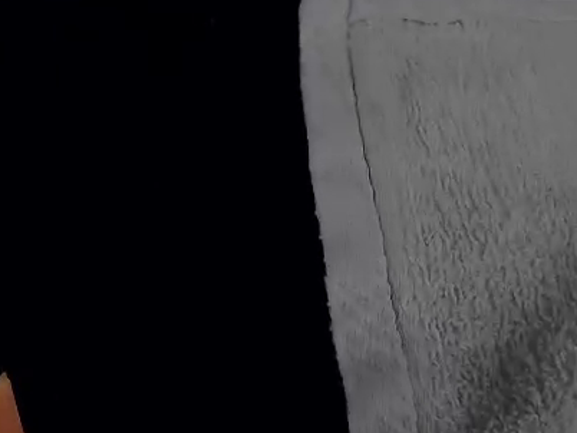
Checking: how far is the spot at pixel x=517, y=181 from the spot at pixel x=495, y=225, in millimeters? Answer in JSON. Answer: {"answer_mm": 13}
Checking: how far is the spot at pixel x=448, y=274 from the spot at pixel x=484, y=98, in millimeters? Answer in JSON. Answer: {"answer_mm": 49}
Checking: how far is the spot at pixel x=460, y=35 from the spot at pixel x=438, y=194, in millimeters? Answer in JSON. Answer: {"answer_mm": 49}
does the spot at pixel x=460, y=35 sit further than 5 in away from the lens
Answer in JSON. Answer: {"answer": true}
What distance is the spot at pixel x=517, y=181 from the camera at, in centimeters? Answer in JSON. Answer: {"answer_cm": 18.0}
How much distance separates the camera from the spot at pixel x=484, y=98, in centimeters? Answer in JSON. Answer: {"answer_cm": 19.1}
